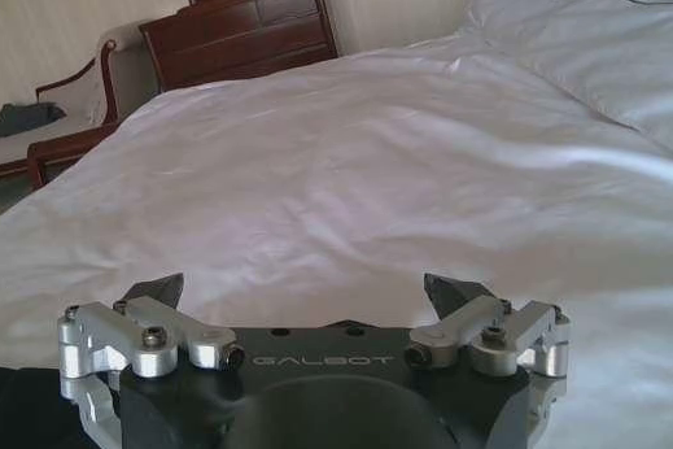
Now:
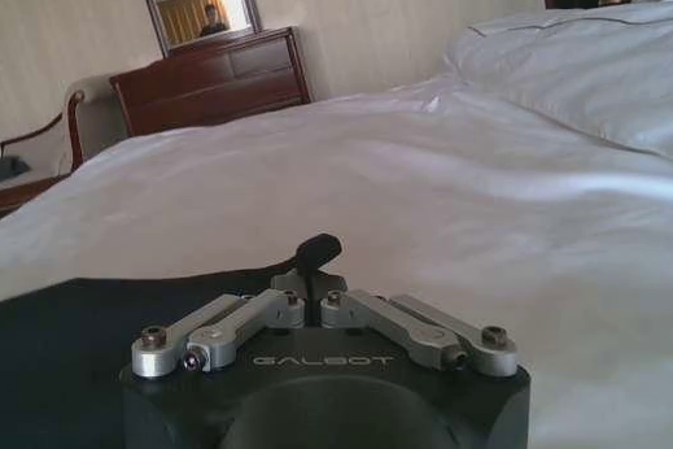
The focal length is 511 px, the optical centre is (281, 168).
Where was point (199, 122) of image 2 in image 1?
[226, 69]
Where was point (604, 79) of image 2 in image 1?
[605, 59]
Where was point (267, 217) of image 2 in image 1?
[307, 176]
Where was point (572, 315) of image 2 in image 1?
[544, 263]
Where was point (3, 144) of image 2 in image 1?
[38, 91]
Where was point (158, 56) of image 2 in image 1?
[185, 2]
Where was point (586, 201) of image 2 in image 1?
[573, 171]
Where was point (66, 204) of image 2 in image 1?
[123, 158]
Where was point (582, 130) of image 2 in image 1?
[583, 102]
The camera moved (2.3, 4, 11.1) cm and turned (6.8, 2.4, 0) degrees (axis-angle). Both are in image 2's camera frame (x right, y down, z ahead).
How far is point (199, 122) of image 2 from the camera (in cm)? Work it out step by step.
Same point in image 1: (226, 69)
Lens distortion: small
With the camera's turn undone = (226, 69) rotated by (-6.8, -2.4, 0) degrees = (205, 130)
Parallax in y = 130 - 122 = 8 px, too small to triangulate
Depth ≈ 311.0 cm
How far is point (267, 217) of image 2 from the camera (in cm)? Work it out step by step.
Same point in image 1: (307, 176)
Lens distortion: small
With the camera's turn undone = (307, 176) rotated by (-6.8, -2.4, 0) degrees = (286, 237)
Parallax in y = 237 - 217 = 20 px
Pixels from centre = 237 - 168 = 69 px
Depth = (focal length * move down - pixels from centre * move ahead) / parallax = (511 * 4 - 69 * 11.1) / 20 = (2044 - 765.9) / 20 = 1278.1 / 20 = 63.9 cm
